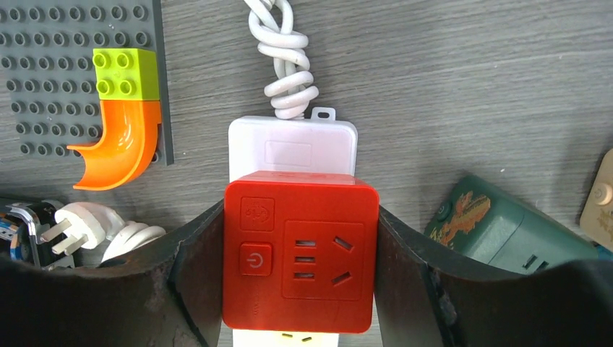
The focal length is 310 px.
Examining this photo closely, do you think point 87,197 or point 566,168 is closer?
point 566,168

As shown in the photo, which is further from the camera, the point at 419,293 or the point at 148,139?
the point at 148,139

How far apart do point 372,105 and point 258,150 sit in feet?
0.259

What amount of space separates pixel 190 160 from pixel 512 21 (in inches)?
8.97

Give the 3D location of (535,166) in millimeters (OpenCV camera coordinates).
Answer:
(143, -5, 195)

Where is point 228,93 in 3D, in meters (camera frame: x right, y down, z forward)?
(-0.056, -0.056, 0.218)

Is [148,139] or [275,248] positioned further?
[148,139]

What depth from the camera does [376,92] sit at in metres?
0.201

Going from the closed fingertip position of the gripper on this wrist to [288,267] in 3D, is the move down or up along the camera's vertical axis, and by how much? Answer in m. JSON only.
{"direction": "down", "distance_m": 0.019}

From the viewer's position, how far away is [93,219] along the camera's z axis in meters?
0.215

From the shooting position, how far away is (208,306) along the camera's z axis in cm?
10.8

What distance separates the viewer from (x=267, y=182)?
12.1 cm

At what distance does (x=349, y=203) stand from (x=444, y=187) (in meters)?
0.117

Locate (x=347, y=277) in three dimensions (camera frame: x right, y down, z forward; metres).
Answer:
(0.015, 0.040, 0.121)

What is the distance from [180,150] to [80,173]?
0.314 ft

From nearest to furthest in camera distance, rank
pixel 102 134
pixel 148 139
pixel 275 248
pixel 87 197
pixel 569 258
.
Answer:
pixel 275 248 → pixel 569 258 → pixel 148 139 → pixel 102 134 → pixel 87 197

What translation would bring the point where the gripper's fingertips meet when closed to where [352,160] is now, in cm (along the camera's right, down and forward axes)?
(3.0, -2.5, 4.1)

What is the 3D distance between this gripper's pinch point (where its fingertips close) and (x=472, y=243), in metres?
0.089

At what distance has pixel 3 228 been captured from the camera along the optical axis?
248 mm

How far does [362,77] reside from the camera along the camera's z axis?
20.0 cm

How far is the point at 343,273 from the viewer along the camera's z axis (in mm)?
120

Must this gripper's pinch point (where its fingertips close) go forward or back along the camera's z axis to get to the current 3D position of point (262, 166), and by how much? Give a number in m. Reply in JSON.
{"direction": "forward", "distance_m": 0.045}

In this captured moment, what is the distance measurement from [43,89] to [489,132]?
31.2 centimetres

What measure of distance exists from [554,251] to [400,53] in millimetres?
135

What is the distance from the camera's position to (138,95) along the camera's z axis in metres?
0.199

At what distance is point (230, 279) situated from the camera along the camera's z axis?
12.0 centimetres

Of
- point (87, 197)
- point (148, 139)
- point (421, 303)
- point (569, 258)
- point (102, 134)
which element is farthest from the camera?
point (87, 197)
